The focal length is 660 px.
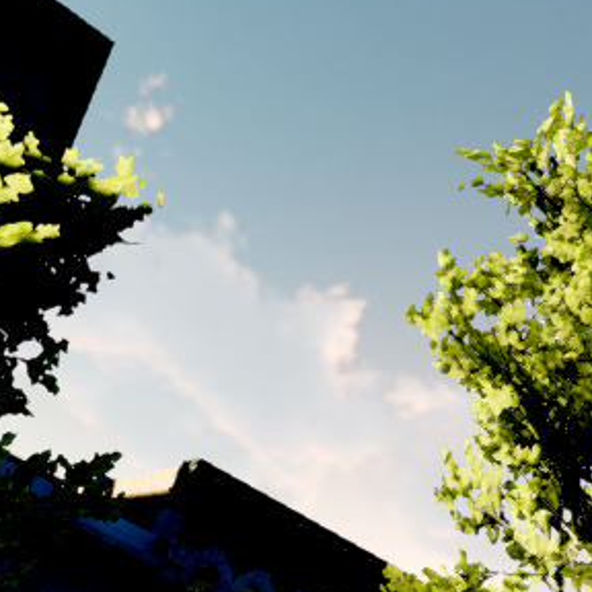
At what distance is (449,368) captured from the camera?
10666 mm

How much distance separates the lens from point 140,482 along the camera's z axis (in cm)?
1336

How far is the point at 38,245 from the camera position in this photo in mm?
6494

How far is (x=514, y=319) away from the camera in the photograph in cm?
1002

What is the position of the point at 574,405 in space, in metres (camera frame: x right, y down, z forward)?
(3.39, 1.49, 8.80)

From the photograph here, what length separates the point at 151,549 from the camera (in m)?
8.93

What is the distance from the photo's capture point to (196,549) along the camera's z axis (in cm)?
1077

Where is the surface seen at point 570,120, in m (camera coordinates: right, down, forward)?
(4.01, -2.44, 11.70)

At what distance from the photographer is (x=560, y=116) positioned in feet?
39.4

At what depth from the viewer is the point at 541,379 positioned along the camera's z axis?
9.11 meters

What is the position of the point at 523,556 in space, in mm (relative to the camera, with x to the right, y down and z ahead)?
(4068, 4811, 12071)

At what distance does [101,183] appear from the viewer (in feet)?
21.1
